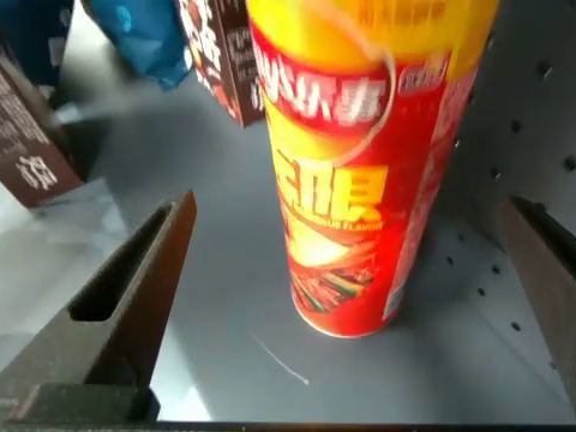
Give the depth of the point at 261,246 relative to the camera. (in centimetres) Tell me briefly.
Approximately 28.0 cm.
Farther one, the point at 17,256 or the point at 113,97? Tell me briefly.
It's the point at 113,97.
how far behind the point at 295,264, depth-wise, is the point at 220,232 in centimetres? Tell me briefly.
About 10.3 cm.
